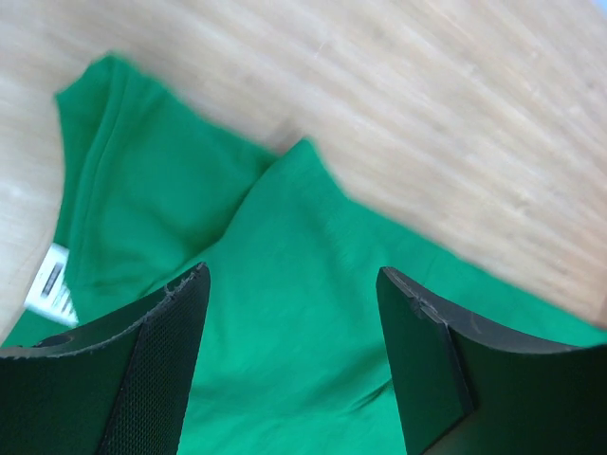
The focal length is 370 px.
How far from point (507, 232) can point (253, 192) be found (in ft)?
0.677

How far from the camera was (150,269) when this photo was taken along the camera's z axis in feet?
0.621

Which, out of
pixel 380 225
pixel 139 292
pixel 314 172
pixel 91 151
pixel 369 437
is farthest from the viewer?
pixel 369 437

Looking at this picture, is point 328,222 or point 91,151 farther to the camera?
point 328,222

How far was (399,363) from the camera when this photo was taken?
12.0 centimetres

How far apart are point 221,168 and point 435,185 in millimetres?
146

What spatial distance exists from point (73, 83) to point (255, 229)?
4.36 inches

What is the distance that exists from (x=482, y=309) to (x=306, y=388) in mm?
152

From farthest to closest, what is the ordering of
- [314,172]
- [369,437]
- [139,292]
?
[369,437]
[314,172]
[139,292]

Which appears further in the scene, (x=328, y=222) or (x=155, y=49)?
(x=328, y=222)

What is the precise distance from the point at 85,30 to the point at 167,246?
10.6 centimetres

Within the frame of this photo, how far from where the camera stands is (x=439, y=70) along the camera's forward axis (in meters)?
0.239

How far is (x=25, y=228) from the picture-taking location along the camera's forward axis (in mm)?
172

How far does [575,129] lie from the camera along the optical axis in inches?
11.67

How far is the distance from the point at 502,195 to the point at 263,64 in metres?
0.200

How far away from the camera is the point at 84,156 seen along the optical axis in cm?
17.2

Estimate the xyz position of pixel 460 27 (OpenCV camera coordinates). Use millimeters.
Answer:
(101, -131, 239)

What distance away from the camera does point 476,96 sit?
25.4cm

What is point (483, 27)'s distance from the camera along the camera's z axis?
0.807 ft

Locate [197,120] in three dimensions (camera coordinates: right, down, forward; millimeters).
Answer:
(-55, -56, 190)

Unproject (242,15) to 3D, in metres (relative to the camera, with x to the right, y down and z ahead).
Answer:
(-0.032, -0.110, 0.190)

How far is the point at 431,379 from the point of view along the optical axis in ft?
0.305

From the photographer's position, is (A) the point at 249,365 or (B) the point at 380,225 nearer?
(A) the point at 249,365
